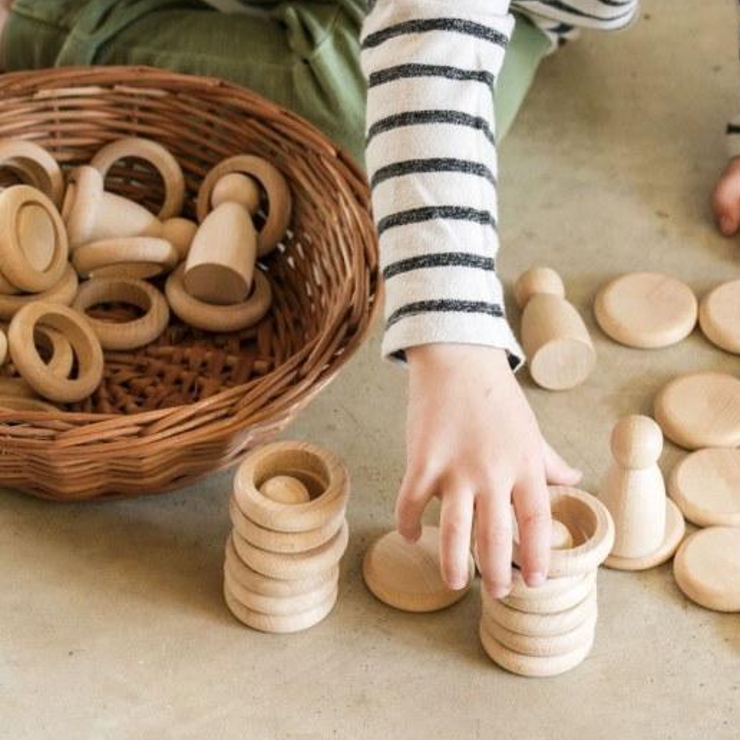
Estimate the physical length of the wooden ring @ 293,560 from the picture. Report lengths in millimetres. 42 mm
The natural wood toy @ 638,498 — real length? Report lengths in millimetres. 66 mm
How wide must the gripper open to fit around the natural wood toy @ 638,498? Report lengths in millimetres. 27 mm
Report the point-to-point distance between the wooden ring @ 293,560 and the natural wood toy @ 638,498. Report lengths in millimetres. 153 mm
